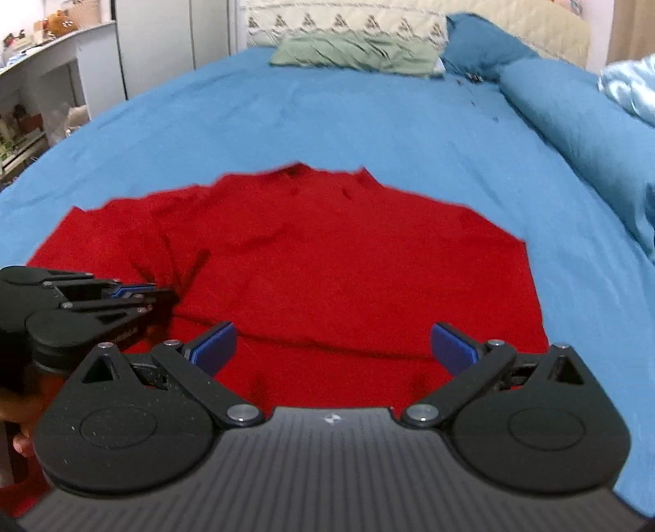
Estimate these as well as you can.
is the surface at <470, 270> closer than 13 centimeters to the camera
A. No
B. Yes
A
